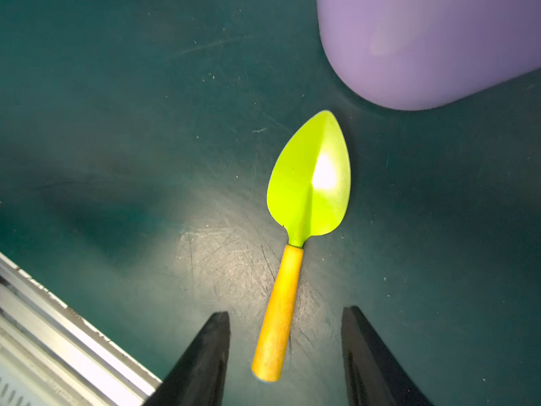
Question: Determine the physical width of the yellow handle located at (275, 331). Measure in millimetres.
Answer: ~22mm.

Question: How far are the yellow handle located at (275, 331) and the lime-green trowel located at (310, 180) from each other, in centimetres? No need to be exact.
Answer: ~12cm.

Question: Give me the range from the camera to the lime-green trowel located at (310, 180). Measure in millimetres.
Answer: ~207mm.

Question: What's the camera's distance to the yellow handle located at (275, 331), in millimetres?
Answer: ~193mm.

